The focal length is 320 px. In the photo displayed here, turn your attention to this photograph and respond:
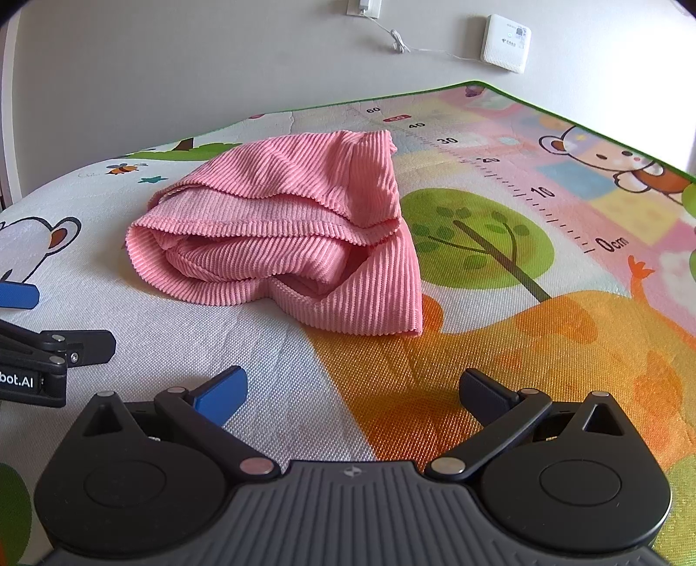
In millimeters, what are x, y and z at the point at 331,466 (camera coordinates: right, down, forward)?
(-5, 33, 57)

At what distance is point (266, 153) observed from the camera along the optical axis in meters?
0.190

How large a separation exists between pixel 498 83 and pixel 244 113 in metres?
0.686

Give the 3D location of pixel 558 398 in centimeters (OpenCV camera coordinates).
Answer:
(9.9, 4.9, 13.0)

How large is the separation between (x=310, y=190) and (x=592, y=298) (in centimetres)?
19.8

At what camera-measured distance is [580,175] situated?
292 mm

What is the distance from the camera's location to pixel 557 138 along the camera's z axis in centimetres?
35.3

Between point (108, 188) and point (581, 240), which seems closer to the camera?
point (581, 240)

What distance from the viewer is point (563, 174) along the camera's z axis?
29.9cm

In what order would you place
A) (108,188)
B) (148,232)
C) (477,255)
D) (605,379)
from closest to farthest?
(605,379)
(148,232)
(477,255)
(108,188)

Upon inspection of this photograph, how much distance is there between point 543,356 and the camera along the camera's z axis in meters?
0.151

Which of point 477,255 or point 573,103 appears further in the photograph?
point 573,103

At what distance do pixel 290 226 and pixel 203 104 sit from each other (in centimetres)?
79.7

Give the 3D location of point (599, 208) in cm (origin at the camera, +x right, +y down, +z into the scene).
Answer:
(24.5, -9.0, 24.9)

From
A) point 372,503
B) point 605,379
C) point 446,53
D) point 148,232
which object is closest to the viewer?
point 372,503

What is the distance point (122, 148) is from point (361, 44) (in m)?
0.757

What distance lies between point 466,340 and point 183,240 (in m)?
0.172

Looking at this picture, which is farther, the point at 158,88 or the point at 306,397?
the point at 158,88

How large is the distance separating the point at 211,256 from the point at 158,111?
86.0 centimetres

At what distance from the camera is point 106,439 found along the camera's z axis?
5.2 cm

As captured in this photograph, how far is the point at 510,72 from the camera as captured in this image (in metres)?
0.639

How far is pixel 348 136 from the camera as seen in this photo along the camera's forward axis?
0.184 meters

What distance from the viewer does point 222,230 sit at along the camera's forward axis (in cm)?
16.9
